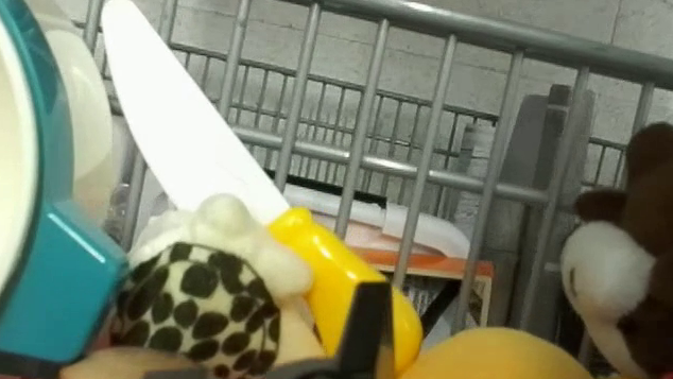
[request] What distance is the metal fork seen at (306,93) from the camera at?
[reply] I can't see the metal fork here.
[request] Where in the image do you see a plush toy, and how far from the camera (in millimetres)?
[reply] (667,259), 187 mm
